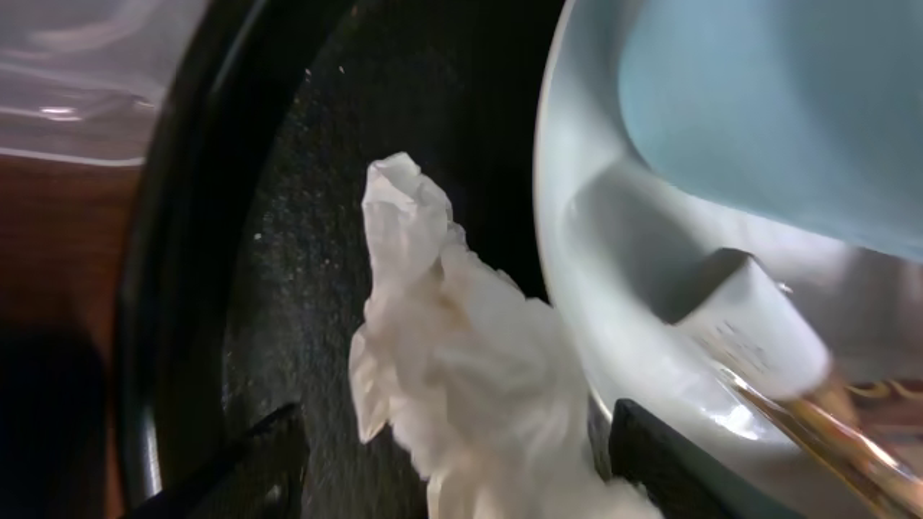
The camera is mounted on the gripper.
how far sideways is the round black tray located at (289, 216) from the tool tip
Answer in centimeters. Digits only. Count left as positive. 4.3
How much more forward travel do the fingers need to be level with the pale plate located at (606, 274) (centimeters)? Digits only. 3.4
how far to the white tissue wad located at (449, 359) from gripper tips in each direction
Answer in centimeters. Digits only. Use signs: + is left and down and forward. 0.2, -1.8, -0.1
